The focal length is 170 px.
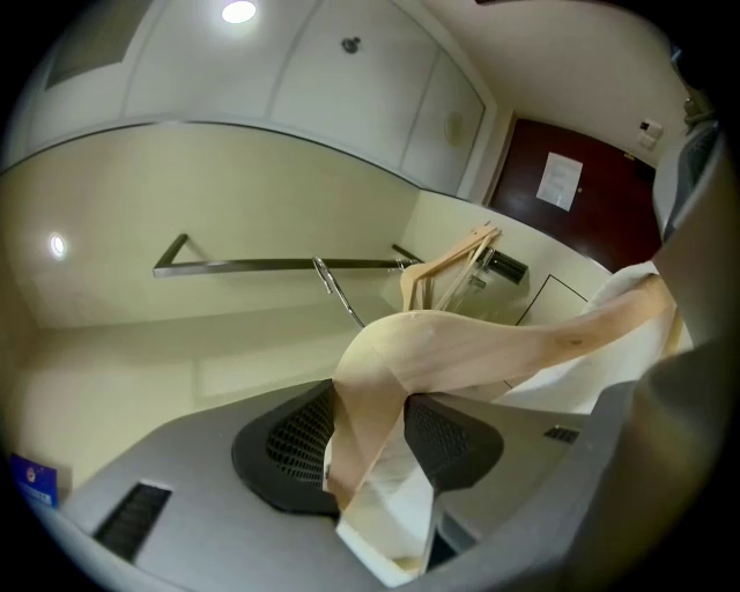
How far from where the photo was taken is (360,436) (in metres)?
0.094

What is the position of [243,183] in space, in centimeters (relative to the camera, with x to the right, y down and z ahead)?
(-32.1, -28.6, 35.3)

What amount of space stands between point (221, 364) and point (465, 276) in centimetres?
67.7

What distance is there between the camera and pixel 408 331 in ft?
0.298

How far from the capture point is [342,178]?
49.7 cm

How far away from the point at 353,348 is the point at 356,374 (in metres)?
0.015

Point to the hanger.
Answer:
[464, 347]

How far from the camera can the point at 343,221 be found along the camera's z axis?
1.934ft

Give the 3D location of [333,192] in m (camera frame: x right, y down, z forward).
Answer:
(-0.108, -0.323, 0.509)

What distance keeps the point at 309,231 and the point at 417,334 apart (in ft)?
1.798

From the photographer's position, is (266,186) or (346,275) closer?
(266,186)

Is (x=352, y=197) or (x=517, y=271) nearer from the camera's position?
(x=517, y=271)

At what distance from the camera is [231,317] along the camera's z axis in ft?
1.646

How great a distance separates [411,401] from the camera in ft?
0.279

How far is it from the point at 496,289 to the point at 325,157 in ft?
2.219

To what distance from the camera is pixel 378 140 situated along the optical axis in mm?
603

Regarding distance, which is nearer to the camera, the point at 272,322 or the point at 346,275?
the point at 272,322

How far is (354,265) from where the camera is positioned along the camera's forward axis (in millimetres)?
467
